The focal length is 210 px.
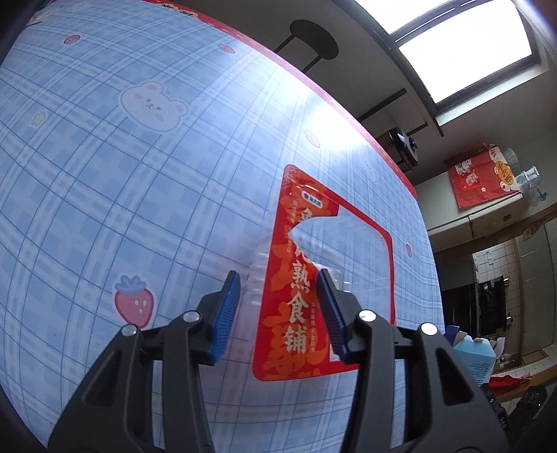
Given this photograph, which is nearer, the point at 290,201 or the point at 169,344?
the point at 169,344

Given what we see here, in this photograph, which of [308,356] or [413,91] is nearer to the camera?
[308,356]

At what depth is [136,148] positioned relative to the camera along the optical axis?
120mm

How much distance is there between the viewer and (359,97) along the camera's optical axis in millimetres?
1062

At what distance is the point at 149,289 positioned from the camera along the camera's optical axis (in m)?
0.104

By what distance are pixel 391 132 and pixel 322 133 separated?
3.305 feet

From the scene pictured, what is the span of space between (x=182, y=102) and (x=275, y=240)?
150 mm

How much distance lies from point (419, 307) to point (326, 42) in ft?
3.191

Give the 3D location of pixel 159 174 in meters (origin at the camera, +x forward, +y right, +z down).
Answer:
(0.128, -0.082, -0.034)

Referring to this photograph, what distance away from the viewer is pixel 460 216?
43.89 inches

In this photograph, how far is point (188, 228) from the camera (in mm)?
131

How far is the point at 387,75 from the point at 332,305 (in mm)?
1318

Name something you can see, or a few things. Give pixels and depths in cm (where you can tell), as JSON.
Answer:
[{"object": "carton", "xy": [473, 355]}, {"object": "blue checked tablecloth", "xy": [139, 209], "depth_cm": 11.3}]

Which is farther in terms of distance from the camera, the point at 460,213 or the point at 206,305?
the point at 460,213

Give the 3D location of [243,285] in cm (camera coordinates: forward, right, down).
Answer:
(14.1, -2.4, 4.2)

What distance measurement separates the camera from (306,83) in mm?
315

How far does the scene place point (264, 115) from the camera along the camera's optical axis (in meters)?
0.214

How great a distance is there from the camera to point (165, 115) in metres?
0.141
